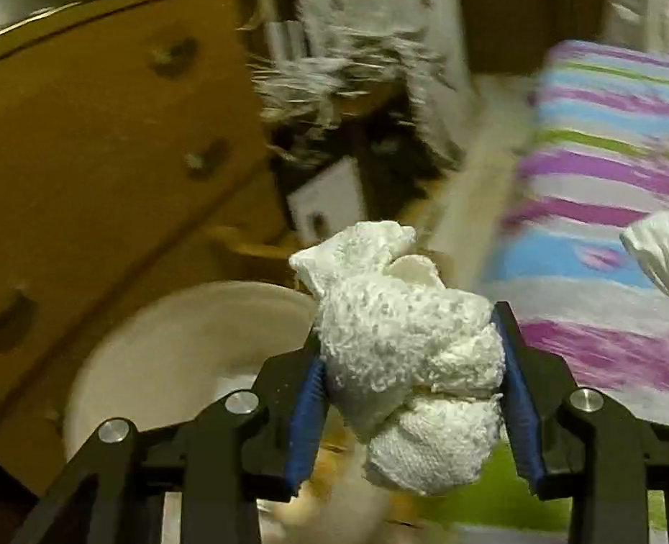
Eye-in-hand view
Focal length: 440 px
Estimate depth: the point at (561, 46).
Around 100.2 centimeters.

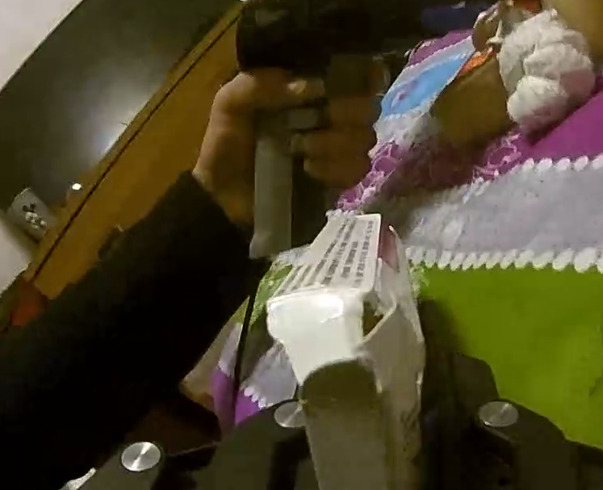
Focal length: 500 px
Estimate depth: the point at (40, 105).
Around 120.9 centimeters.

